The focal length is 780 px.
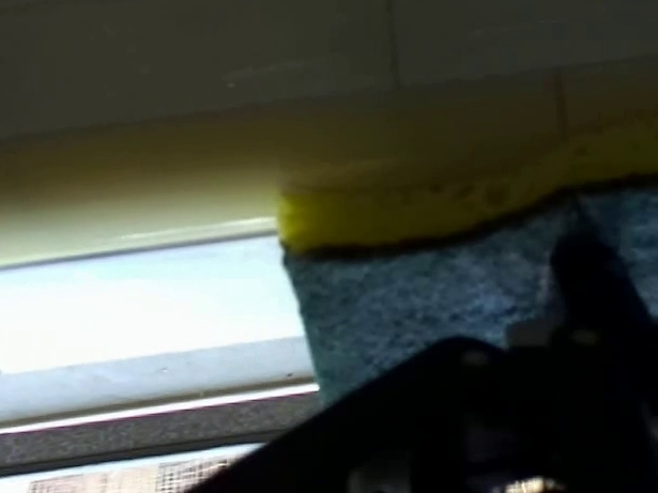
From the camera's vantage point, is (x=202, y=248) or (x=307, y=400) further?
(x=307, y=400)

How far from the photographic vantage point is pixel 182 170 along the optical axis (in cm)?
17.0

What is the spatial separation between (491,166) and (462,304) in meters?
0.030

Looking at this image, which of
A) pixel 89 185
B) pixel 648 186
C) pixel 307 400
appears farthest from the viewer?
pixel 307 400

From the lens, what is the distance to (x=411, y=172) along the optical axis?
0.538ft

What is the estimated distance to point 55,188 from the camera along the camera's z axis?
174mm

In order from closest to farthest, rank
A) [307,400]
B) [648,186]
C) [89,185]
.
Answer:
[648,186]
[89,185]
[307,400]

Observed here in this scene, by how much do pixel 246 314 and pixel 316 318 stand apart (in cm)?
3.2

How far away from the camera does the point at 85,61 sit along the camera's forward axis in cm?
19.2

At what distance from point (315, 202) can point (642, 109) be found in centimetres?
7.2

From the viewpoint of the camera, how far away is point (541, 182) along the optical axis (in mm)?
153

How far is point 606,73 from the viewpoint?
16.0cm

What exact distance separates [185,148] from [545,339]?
86 millimetres

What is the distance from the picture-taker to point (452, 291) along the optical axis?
164 millimetres

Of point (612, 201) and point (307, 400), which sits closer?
point (612, 201)

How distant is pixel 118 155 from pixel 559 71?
0.095 metres

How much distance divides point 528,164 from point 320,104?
46mm

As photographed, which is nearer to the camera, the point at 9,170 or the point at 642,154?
the point at 642,154

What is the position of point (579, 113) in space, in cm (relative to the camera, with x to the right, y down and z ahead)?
(5.2, -2.8, 15.9)

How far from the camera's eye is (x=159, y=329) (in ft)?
0.669

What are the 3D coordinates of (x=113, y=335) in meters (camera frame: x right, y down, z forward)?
(-0.052, 0.022, 0.205)

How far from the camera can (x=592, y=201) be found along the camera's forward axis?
149mm

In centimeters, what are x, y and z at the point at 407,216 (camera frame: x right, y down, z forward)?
(1.6, -0.6, 16.0)
